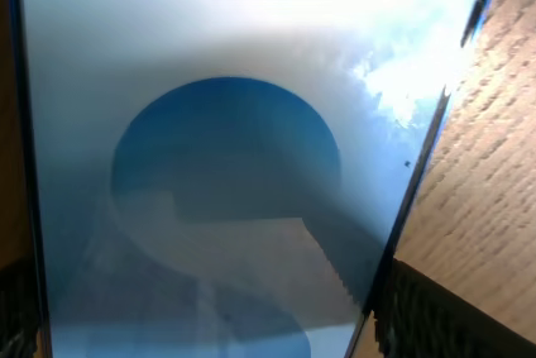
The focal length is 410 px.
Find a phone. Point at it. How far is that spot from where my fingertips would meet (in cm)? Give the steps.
Where the fingertips would meet: at (209, 280), depth ≈ 9.5 cm
Phone: at (243, 37), depth ≈ 7.5 cm
Forward = object depth - fingertip depth = 7.5 - 9.5 = -2.0 cm
Right of the fingertips ≈ 0.6 cm
Down from the fingertips ≈ -5.2 cm
Total distance = sqrt(forward^2 + right^2 + down^2) = sqrt((-2.0)^2 + 0.6^2 + (-5.2)^2) = 5.6 cm
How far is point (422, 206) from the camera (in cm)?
9.6
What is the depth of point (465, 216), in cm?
9.8
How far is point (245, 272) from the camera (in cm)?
9.7
